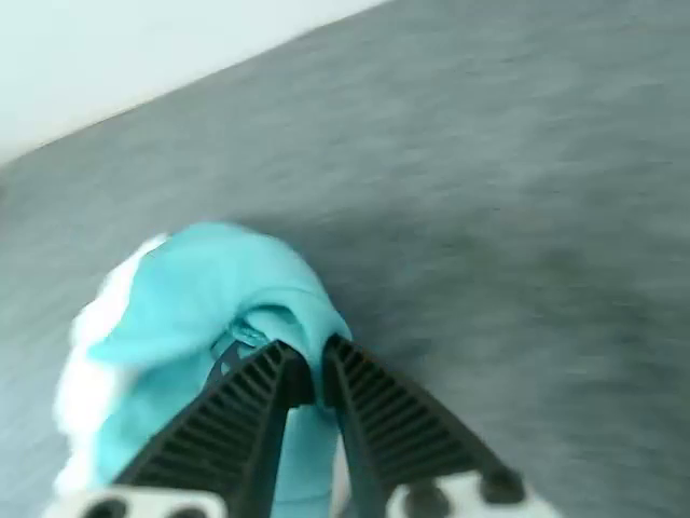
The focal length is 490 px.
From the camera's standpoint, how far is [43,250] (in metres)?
0.47

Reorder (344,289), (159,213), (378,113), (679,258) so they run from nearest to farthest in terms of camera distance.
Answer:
1. (679,258)
2. (344,289)
3. (378,113)
4. (159,213)

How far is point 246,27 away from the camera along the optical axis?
1.437 ft

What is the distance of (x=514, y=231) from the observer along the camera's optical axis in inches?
12.44

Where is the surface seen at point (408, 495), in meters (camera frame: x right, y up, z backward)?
(0.010, -0.036, -0.074)

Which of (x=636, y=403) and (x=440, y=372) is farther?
(x=440, y=372)

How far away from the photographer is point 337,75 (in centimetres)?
41.6

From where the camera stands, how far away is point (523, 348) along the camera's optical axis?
11.44 inches

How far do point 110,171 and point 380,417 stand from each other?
1.522 ft

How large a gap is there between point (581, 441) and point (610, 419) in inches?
0.78

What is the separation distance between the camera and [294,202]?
0.39 m

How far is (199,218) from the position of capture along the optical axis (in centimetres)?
41.6

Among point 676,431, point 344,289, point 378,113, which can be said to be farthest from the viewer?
point 378,113

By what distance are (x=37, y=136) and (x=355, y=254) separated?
0.40 m

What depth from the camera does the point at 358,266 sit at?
346 millimetres

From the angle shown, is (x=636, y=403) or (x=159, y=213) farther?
(x=159, y=213)

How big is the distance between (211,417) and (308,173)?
31.1 cm

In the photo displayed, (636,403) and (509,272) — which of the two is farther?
(509,272)

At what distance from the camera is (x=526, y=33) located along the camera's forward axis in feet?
1.19

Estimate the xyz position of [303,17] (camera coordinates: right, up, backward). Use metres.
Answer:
(-0.036, 0.216, -0.435)

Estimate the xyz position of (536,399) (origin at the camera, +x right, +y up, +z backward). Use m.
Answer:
(0.110, -0.080, -0.279)

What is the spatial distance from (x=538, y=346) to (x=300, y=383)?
209 millimetres

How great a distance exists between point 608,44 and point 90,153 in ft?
1.55
